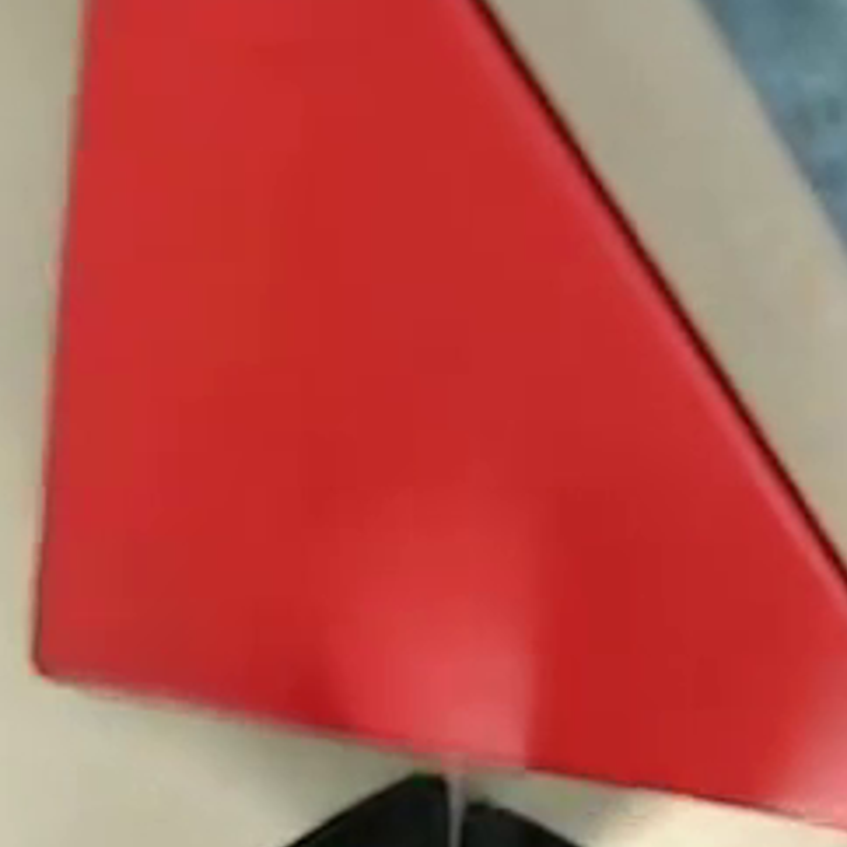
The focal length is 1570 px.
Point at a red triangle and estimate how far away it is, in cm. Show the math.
Location: (411, 474)
Endpoints: (40, 607), (628, 235)
Size in pixels = √((628 - 40)² + (607 - 235)²) = 696 px
Actual size ≈ 4.7 cm
Depth = focal length × actual size / size in pixels = 1570 × 4.7 / 696 = 10.6 cm
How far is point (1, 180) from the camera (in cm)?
9.8
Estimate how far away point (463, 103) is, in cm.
9.5
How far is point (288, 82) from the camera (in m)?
0.094
